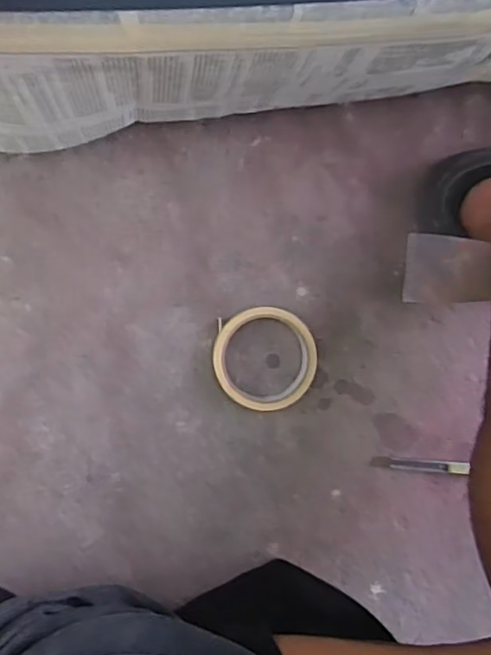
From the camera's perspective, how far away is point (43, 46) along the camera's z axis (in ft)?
1.131

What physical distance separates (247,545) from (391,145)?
403 mm

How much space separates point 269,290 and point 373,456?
196 mm

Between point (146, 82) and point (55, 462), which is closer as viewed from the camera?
point (146, 82)

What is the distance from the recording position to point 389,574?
604 millimetres

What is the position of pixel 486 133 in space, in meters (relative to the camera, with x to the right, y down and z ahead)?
(0.228, -0.183, 0.590)

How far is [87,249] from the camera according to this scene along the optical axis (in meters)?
0.543

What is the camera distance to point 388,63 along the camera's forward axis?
413 mm

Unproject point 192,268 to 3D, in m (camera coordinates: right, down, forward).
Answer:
(-0.050, -0.054, 0.554)

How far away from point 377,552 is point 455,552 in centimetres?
7.8

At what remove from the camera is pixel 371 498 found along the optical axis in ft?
1.954

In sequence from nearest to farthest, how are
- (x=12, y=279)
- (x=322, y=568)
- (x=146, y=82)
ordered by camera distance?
1. (x=146, y=82)
2. (x=12, y=279)
3. (x=322, y=568)

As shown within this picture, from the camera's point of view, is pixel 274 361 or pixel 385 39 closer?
pixel 385 39

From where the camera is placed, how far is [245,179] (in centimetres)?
55.5

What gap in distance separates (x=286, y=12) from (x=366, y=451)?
1.310 feet

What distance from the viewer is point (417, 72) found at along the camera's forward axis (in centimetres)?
44.6

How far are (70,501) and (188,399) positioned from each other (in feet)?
0.490

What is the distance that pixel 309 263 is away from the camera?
0.566m

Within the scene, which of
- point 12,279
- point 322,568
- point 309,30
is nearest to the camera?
point 309,30

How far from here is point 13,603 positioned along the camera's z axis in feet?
1.454

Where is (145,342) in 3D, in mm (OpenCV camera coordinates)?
(-93, 14, 549)

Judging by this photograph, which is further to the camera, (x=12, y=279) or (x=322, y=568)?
(x=322, y=568)

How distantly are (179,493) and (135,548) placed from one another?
2.76 inches
